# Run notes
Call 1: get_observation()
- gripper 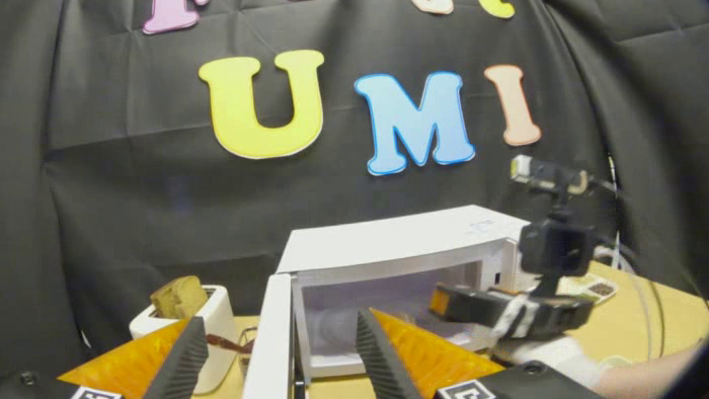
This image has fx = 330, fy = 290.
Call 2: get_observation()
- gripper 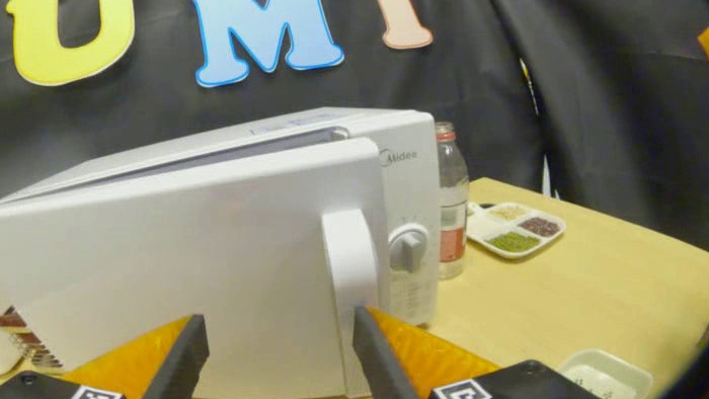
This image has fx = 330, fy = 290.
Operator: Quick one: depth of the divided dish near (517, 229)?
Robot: About 51.9 centimeters.
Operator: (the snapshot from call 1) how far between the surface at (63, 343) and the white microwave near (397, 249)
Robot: I get 85.3 centimeters.
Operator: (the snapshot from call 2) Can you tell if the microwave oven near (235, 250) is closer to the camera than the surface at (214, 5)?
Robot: Yes.
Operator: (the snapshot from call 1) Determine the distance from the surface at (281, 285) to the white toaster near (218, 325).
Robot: Looks like 22.6 centimeters.
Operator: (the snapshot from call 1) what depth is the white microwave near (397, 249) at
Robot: The depth is 47.9 centimeters.
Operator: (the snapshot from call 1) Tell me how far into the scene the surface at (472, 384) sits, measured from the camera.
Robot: Roughly 8.0 centimeters.
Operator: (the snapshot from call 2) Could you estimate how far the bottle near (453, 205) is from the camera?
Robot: That's 39.7 centimeters.
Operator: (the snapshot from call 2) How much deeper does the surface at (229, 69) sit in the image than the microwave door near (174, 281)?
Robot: Roughly 43.2 centimeters farther from the camera.
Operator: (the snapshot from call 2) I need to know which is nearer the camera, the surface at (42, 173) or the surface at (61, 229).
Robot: It looks like the surface at (61, 229) is nearer.
